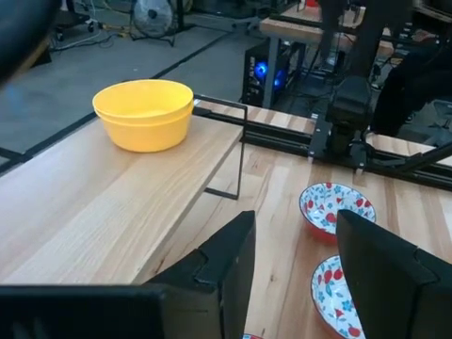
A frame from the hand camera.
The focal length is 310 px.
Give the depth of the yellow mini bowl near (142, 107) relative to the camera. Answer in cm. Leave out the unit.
40.1
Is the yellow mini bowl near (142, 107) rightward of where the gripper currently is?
no
